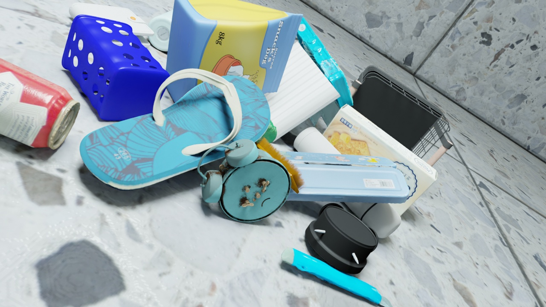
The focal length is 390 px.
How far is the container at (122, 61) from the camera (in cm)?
51.4
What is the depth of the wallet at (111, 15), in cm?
68.4
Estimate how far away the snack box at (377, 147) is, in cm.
72.9
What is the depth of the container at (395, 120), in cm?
86.7
